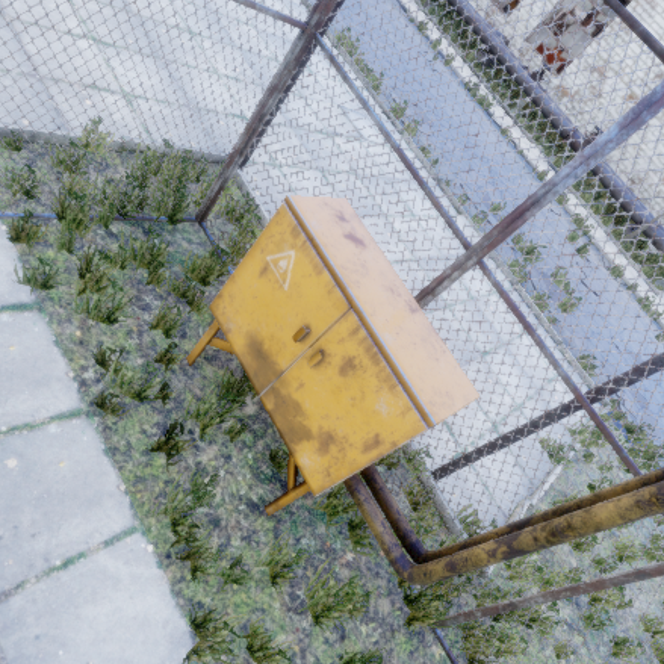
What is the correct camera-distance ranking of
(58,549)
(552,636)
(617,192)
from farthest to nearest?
1. (617,192)
2. (552,636)
3. (58,549)

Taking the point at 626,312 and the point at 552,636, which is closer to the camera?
the point at 552,636

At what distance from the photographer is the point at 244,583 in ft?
12.2

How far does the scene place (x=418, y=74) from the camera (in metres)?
15.9

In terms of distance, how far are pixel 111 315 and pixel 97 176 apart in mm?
1537

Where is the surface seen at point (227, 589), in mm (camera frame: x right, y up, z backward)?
(-791, -1953, -3636)

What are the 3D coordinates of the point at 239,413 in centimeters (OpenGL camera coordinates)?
(-87, -78, -458)

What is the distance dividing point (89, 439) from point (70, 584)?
39.5 inches

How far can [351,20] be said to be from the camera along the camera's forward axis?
48.3 feet

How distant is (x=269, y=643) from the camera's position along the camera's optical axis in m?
3.25

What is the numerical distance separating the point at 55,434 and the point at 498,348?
7001mm

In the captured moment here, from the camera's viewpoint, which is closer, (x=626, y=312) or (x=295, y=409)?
(x=295, y=409)

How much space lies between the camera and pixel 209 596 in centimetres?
353

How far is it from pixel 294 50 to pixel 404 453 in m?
4.24

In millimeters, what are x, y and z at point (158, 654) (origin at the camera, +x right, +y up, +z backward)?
(-1148, -2129, -3157)

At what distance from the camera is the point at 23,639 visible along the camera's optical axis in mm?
2821

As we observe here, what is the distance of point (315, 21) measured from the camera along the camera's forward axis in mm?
4178

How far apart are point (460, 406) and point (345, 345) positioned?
0.83 m

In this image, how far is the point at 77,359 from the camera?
13.0ft

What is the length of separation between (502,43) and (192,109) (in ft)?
75.0

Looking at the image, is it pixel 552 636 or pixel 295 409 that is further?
pixel 552 636

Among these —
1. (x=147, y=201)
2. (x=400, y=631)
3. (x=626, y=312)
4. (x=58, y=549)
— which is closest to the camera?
(x=58, y=549)

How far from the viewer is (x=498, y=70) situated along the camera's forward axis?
24.8 meters
